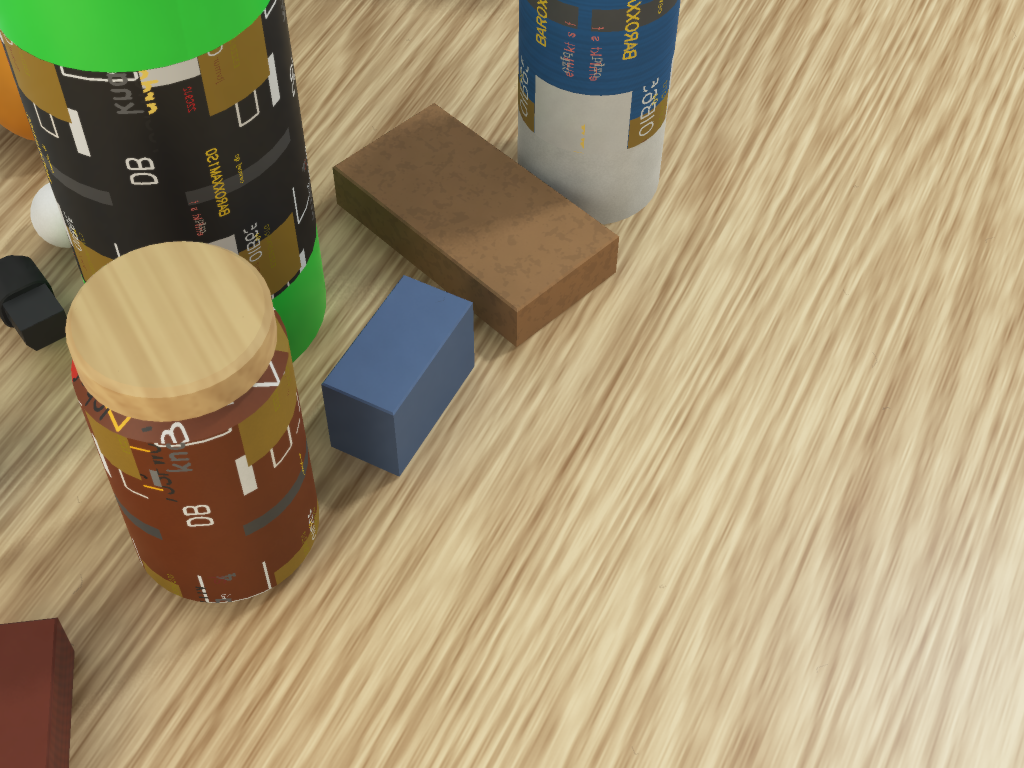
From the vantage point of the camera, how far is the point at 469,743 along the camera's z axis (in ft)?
1.518

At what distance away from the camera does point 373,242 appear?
594mm

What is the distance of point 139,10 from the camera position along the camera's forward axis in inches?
16.05

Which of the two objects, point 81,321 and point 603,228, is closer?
point 81,321

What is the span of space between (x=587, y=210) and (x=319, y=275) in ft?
0.377

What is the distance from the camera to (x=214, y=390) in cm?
40.5

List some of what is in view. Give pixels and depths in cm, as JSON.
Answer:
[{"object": "block", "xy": [399, 375], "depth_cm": 50.4}, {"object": "plug", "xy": [29, 303], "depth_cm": 55.1}]

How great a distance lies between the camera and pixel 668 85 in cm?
56.6

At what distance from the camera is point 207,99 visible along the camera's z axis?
44.1cm

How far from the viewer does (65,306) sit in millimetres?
572

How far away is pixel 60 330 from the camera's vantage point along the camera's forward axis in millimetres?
555

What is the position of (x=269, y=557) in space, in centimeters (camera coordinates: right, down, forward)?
(-7.9, 5.6, 47.6)

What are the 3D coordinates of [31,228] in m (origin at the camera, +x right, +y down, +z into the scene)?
(-0.197, -0.064, 0.597)

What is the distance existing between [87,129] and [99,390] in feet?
0.290

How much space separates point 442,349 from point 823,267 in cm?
17.0

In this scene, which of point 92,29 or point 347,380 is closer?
point 92,29

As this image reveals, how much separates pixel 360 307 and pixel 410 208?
0.044m
